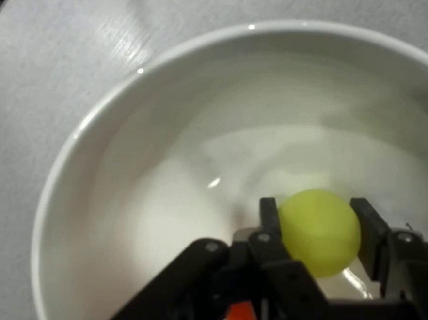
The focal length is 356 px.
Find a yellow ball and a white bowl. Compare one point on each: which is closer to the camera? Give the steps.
Yellow ball: pixel (319, 237), depth ≈ 14.5 cm
White bowl: pixel (293, 27), depth ≈ 10.1 cm
Comparison: 10.1 < 14.5
Closer to the camera: white bowl
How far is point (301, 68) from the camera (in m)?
0.132
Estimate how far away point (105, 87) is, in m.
0.185
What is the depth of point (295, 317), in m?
0.081
